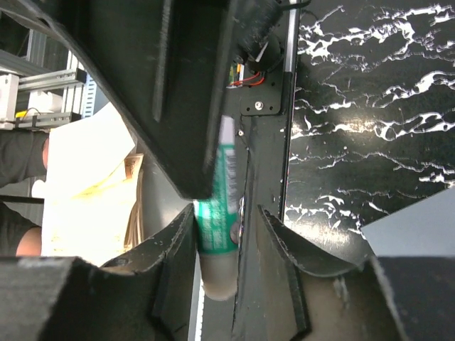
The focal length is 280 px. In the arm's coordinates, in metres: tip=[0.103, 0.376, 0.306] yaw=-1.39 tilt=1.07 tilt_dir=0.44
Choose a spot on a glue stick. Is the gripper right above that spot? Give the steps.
Glue stick: at (215, 213)
Where the gripper would land: (312, 211)
Gap right in the picture ≈ 0.007 m (measured parallel to the ground, though from here the point appears left of the landing spot)
Gap up in the picture ≈ -0.002 m
Picture right, in the arm's axes = (cos(yaw), sin(yaw)) = (cos(-1.39), sin(-1.39)) = (0.180, -0.984)
Picture up, in the arm's axes = (-sin(yaw), cos(yaw)) = (0.984, 0.180)
Move = gap right × picture right + gap up × picture up = 0.007 × (0.180, -0.984) + (-0.002) × (0.984, 0.180) = (-0.001, -0.007) m
Target = tip + move = (0.103, 0.376) + (-0.001, -0.007) = (0.102, 0.369) m
Distance to move = √((-0.001)² + (-0.007)²) = 0.007 m
Lined up (within 0.02 m)? 0.007 < 0.02, so yes
